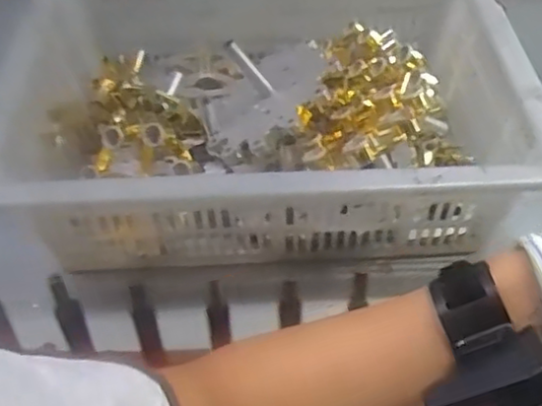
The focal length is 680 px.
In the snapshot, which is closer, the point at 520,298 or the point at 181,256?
the point at 520,298

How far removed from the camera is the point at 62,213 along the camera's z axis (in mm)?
565

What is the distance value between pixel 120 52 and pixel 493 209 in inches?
17.74

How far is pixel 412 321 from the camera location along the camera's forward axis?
1.248 feet

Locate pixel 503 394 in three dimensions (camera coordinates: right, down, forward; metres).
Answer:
(0.114, 0.094, 0.330)

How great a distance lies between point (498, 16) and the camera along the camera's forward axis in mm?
703

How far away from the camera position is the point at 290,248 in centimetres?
63.8

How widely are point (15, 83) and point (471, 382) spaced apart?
527 mm

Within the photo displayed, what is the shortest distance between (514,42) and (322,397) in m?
0.448

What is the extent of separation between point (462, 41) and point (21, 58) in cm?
46.7

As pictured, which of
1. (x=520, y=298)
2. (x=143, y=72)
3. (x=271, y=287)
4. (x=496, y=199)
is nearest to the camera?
(x=520, y=298)

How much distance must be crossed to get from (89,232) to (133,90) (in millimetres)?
145

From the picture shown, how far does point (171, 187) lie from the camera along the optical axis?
1.756 ft

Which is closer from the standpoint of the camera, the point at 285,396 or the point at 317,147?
the point at 285,396

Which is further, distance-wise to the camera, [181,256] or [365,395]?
[181,256]

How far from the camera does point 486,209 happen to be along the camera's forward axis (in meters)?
0.593

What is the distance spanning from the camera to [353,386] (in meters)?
0.374

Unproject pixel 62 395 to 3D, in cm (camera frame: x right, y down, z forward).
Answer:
(-8.4, 7.8, 28.8)

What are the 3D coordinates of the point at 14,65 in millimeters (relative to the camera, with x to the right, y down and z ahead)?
(-249, -135, 677)

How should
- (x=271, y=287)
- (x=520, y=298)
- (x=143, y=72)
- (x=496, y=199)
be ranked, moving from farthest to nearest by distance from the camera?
1. (x=143, y=72)
2. (x=271, y=287)
3. (x=496, y=199)
4. (x=520, y=298)

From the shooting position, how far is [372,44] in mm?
738

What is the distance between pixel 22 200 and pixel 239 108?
0.733ft

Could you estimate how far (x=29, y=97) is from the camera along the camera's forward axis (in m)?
0.655
